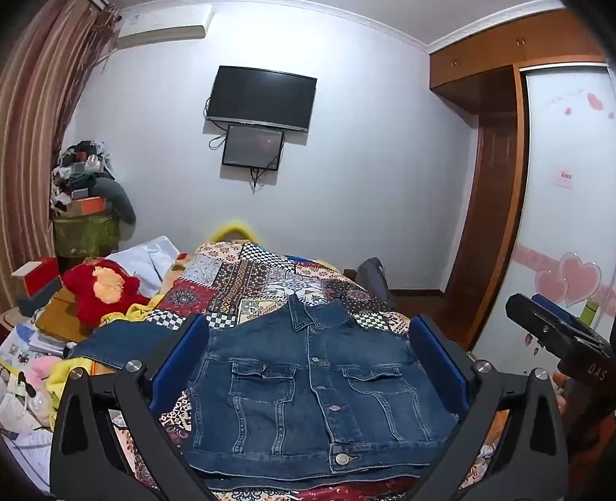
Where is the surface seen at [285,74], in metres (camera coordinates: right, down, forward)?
(-0.159, -1.259, 1.371)

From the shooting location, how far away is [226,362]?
17.37 inches

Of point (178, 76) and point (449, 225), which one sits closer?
point (178, 76)

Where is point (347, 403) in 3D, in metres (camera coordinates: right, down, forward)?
(0.063, 0.242, 0.321)

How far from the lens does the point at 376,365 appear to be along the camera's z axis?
0.50 meters

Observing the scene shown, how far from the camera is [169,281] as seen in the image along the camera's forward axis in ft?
2.32

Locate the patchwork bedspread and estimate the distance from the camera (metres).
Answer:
(269, 277), 0.894 metres

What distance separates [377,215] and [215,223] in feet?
4.23

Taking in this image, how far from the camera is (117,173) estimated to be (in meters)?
1.34

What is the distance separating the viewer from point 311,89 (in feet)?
4.76

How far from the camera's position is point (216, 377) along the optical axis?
0.40m

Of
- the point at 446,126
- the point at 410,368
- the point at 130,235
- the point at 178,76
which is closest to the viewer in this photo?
the point at 410,368

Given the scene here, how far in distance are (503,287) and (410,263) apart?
1142mm

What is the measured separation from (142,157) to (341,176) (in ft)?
5.05

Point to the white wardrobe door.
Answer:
(569, 152)

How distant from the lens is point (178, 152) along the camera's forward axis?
1.44 m

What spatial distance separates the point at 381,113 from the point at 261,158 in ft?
3.44

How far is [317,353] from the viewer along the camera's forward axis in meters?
0.53

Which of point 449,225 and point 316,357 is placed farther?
point 449,225
